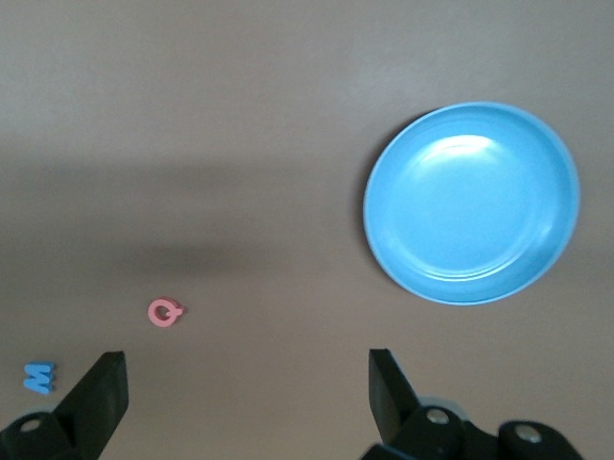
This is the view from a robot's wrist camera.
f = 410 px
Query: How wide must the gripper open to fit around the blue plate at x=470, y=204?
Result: It's about 19.8 centimeters across.
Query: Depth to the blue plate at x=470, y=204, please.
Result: 41.1 centimeters, roughly.
